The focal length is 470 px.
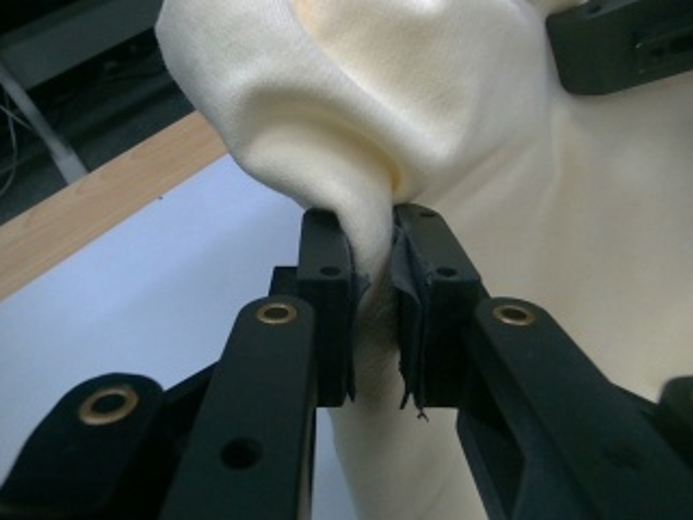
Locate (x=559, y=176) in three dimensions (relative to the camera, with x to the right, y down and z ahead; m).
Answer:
(0.054, -0.021, 0.119)

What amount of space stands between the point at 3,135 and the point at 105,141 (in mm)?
285

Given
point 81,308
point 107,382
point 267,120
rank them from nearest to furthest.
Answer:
point 107,382, point 267,120, point 81,308

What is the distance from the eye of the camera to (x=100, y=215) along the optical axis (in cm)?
31.9

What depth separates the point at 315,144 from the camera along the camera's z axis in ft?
0.31

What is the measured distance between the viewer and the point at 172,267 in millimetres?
256

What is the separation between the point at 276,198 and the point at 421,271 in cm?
20.7

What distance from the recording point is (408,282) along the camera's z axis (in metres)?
0.09

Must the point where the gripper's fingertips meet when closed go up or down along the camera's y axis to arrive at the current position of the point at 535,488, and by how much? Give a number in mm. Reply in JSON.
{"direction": "down", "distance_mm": 25}

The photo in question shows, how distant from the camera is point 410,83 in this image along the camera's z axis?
98 millimetres

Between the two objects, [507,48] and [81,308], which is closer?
[507,48]

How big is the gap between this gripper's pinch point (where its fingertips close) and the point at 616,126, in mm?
71

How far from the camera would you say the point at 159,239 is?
270 millimetres

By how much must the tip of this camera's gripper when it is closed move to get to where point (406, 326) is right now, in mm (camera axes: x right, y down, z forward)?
(4, 11, -18)

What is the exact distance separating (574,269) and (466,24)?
0.235 feet

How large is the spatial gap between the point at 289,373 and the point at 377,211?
0.04 metres

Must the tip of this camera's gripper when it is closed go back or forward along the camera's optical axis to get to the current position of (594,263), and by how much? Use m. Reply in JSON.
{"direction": "forward", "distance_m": 0.020}

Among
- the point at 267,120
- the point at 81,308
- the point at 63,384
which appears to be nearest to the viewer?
the point at 267,120

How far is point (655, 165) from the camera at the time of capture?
125mm

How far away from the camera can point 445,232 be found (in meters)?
0.09

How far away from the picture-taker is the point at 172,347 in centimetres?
22.4

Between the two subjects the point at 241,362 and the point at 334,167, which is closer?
the point at 241,362

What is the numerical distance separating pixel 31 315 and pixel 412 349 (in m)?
0.24

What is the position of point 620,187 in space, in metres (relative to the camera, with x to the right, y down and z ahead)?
(0.072, -0.019, 0.125)

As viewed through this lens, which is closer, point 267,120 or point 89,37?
point 267,120

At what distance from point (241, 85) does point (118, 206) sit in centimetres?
27.0

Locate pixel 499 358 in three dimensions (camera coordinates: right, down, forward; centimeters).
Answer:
(2.1, 1.3, 6.4)
